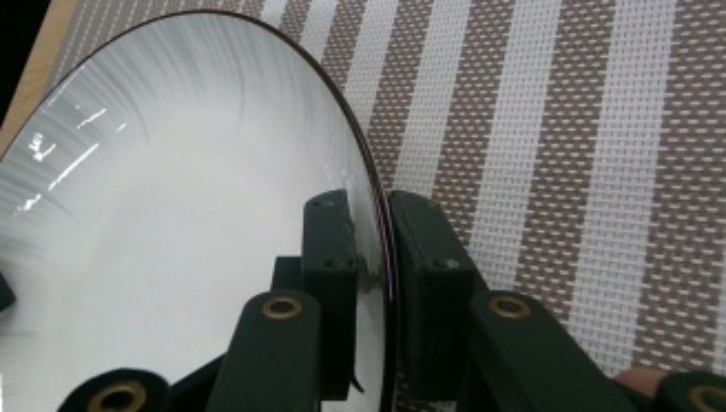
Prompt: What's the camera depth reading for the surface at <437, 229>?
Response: 8.3 centimeters

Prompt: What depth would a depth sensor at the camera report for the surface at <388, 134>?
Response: 13.1 centimeters

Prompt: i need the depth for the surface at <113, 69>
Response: 16.3 centimeters

